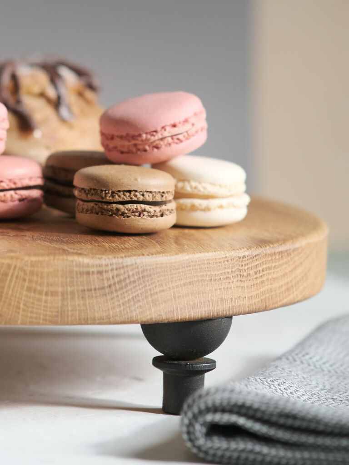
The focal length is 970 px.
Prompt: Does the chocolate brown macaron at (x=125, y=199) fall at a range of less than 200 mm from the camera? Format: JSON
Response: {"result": false}

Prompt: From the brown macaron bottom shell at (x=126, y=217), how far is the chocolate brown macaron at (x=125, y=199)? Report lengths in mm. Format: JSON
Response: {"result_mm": 7}

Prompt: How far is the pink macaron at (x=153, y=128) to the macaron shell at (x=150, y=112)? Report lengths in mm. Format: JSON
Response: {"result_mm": 9}

